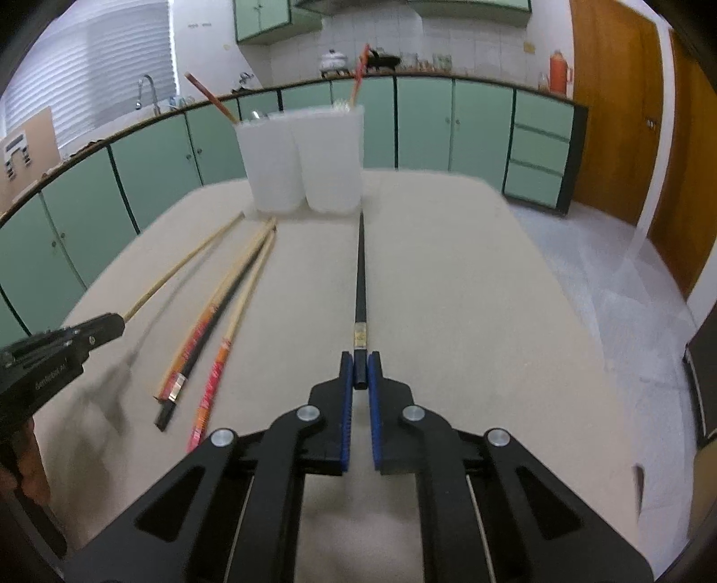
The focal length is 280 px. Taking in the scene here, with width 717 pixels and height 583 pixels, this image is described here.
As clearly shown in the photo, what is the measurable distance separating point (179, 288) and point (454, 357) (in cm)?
24.8

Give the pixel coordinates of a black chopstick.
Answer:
(360, 278)

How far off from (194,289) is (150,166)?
1409mm

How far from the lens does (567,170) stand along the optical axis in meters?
1.168

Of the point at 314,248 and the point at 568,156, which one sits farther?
the point at 568,156

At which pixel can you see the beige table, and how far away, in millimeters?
(448,292), 204 millimeters

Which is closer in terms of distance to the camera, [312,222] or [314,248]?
[314,248]

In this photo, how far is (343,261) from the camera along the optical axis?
24.2 cm

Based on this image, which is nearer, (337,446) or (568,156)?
(337,446)

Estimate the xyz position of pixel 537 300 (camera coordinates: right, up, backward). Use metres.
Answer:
(0.145, -0.006, -0.191)

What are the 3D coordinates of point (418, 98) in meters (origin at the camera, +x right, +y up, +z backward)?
(0.354, 1.185, -1.339)

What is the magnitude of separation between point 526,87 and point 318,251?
1.643 m

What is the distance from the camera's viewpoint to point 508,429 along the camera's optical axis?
4.75 inches

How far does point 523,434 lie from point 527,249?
197 millimetres

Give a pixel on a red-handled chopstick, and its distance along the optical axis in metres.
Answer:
[211,97], 0.215 metres

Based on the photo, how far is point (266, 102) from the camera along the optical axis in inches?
62.29

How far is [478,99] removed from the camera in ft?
3.886

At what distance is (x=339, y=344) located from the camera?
17.4 centimetres

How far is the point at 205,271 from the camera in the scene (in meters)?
0.244

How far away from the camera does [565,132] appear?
3.397 ft
